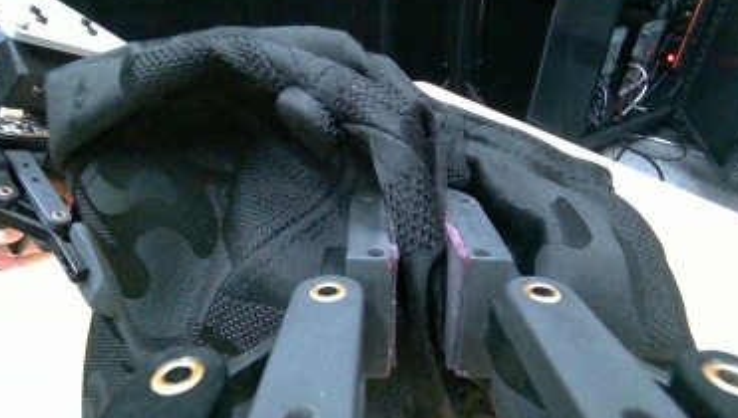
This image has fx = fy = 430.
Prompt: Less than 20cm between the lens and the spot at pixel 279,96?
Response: Yes.

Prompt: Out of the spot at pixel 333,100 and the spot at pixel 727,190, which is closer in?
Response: The spot at pixel 333,100.

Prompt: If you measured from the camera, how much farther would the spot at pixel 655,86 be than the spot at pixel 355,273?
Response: 135.9cm.

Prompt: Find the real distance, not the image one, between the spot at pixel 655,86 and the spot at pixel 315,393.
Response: 174.7cm.

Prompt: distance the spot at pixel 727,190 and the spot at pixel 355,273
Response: 187.7cm.

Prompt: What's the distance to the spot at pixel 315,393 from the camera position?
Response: 5.1cm.

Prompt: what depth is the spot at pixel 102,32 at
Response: 23.0cm.

